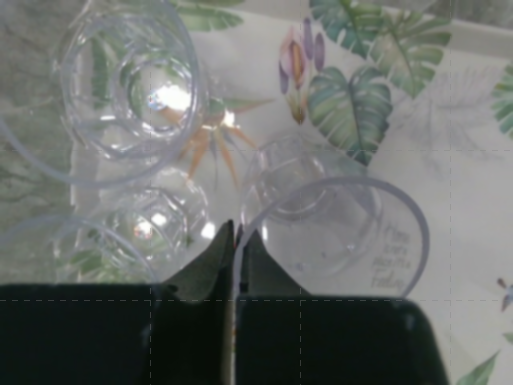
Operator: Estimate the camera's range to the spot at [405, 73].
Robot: about 20.4cm
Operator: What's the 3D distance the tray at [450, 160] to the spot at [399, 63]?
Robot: about 7.7cm
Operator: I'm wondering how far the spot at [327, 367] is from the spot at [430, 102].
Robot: about 22.5cm
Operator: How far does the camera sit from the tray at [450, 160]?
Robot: about 21.9cm
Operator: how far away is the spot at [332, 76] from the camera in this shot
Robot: about 20.3cm
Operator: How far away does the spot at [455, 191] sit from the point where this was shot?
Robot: about 22.4cm
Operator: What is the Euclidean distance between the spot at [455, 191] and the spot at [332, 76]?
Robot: about 12.2cm
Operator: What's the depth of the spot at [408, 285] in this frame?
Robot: about 24.0cm
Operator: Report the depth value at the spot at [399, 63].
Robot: about 20.2cm
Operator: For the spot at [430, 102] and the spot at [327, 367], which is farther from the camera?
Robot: the spot at [430, 102]
